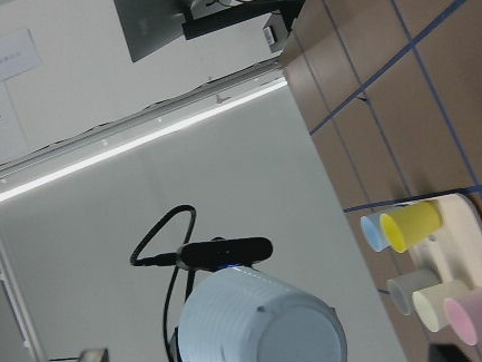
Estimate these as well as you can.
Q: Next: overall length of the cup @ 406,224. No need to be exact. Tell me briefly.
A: The longest side of the cup @ 406,224 is approximately 4 inches.
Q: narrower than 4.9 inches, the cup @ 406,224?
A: Yes.
